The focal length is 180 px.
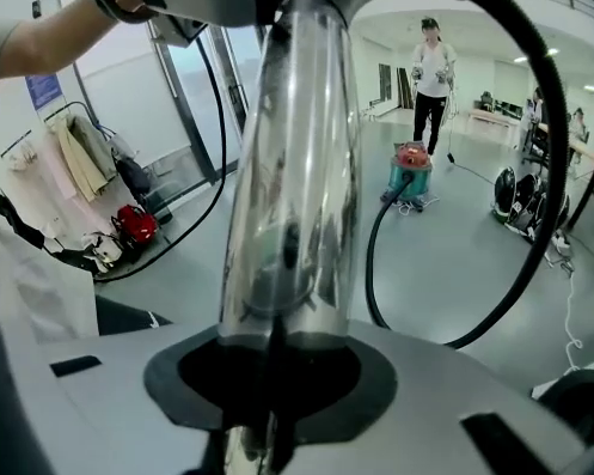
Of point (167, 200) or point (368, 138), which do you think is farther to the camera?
point (368, 138)

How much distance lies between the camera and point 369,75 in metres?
3.946

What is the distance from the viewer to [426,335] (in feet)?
2.419

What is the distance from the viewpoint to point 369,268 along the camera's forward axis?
3.407ft

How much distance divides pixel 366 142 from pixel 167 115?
2920 millimetres

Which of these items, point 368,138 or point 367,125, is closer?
point 368,138

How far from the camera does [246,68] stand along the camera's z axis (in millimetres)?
1941

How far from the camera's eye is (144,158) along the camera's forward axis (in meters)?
1.559

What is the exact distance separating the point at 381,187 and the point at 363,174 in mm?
333

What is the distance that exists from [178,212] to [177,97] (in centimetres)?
143.4

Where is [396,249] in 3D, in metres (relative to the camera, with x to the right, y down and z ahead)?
(0.647, 0.083, 1.127)

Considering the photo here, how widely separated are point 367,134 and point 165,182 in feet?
11.466

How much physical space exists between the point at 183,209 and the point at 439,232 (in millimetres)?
2590

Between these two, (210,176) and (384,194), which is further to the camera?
(210,176)

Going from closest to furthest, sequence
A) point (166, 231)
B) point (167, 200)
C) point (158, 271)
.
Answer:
point (158, 271) → point (166, 231) → point (167, 200)

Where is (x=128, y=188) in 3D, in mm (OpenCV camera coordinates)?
(-1483, -416, 1163)

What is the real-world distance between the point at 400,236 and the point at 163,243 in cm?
207.8

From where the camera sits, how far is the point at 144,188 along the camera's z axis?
3.965 feet

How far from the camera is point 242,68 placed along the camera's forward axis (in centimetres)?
189.4

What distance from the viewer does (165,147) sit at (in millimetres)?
1696

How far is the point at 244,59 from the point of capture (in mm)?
1842

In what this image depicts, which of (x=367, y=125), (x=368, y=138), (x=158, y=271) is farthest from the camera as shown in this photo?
(x=367, y=125)

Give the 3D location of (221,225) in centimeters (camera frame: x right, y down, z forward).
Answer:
(-70.4, -10.8, 159.6)
